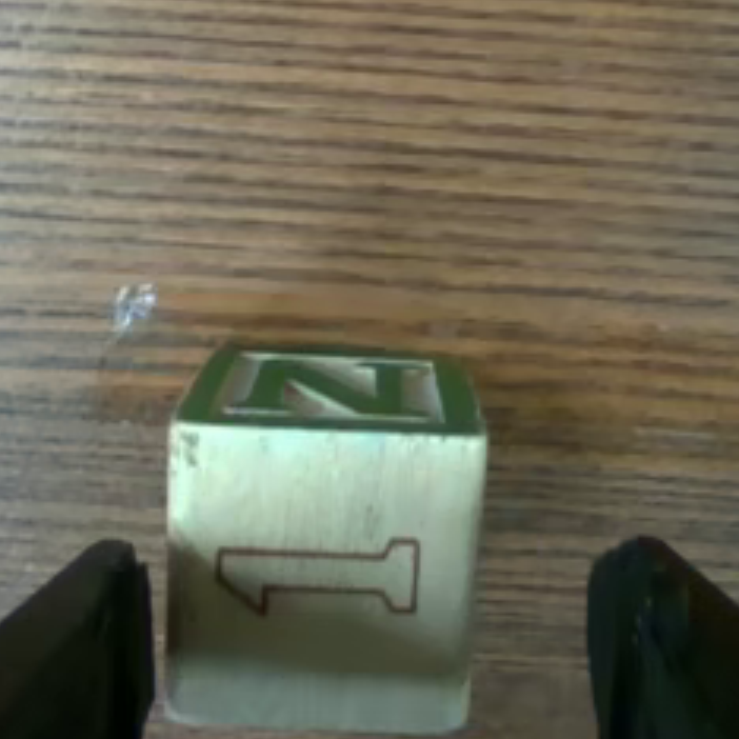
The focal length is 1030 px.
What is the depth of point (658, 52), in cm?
12.1
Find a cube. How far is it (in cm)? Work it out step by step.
Position in the image: (326, 437)
Endpoints: (169, 533), (479, 544)
Size in the image = √((479 - 169)² + (544 - 533)²) = 310 px
True size ≈ 2.8 cm
Depth = focal length · true size / size in the image = 1030 · 2.8 / 310 = 9.3 cm
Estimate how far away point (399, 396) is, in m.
0.105
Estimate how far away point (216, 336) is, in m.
0.123
